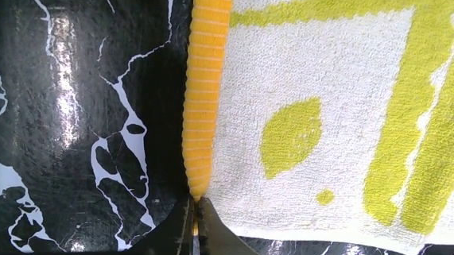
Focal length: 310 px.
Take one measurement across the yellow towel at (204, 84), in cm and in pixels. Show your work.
True span ≈ 1.3 cm
Endpoints: (187, 82), (218, 86)
Apparent span = √((218 - 187)² + (86 - 82)²) = 31 px
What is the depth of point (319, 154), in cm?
14.8
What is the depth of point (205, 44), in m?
0.116
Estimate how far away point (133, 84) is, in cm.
12.3
